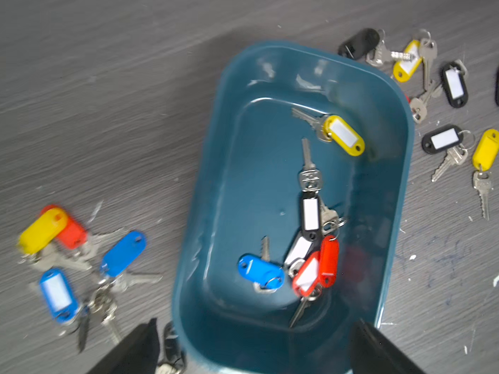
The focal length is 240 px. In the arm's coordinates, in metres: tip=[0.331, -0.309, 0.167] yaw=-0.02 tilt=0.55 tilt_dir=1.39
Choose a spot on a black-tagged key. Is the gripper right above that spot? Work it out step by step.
Black-tagged key: at (446, 137)
Spot straight below the gripper: (233, 268)
Gap right in the picture ~ 0.236 m
Gap up in the picture ~ 0.133 m
Picture right, in the arm's axes = (cos(yaw), sin(yaw)) = (cos(-0.02), sin(-0.02)) = (1.000, -0.020)
Picture up, in the arm's axes = (-sin(yaw), cos(yaw)) = (0.020, 1.000)
Move = gap right * picture right + gap up * picture up = 0.236 * (1.000, -0.020) + 0.133 * (0.020, 1.000) = (0.239, 0.128) m
Goal = tip + move = (0.331, -0.309) + (0.239, 0.128) = (0.570, -0.181) m
Length of the move = sqrt(0.239**2 + 0.128**2) = 0.271 m
Lined up (within 0.02 m)? 0.271 >= 0.02, so no
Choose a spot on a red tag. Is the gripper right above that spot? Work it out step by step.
Red tag: at (329, 244)
Spot straight below the gripper: (233, 268)
Gap right in the picture ~ 0.099 m
Gap up in the picture ~ 0.023 m
Picture right, in the arm's axes = (cos(yaw), sin(yaw)) = (cos(-0.02), sin(-0.02)) = (1.000, -0.020)
Picture up, in the arm's axes = (-sin(yaw), cos(yaw)) = (0.020, 1.000)
Move = gap right * picture right + gap up * picture up = 0.099 * (1.000, -0.020) + 0.023 * (0.020, 1.000) = (0.099, 0.021) m
Goal = tip + move = (0.331, -0.309) + (0.099, 0.021) = (0.430, -0.288) m
Length of the move = sqrt(0.099**2 + 0.021**2) = 0.101 m
Lined up (within 0.02 m)? 0.101 >= 0.02, so no
